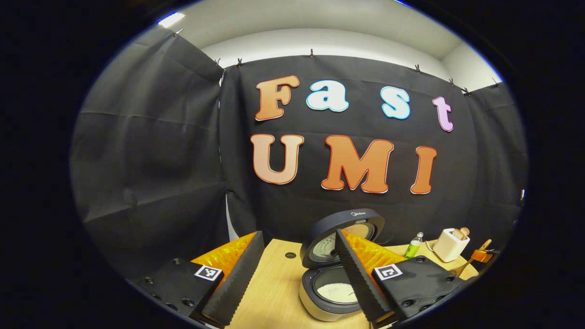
| estimated depth of the point at <307, 237> (mm) | 317 |
| camera-to-point at <386, 91> distance (mm) | 664 |
| the point at <321, 278>-to-point at <181, 179> depth gap (mm) | 288 |
| the point at <233, 230> / the point at <404, 74> distance (mm) | 1725 |
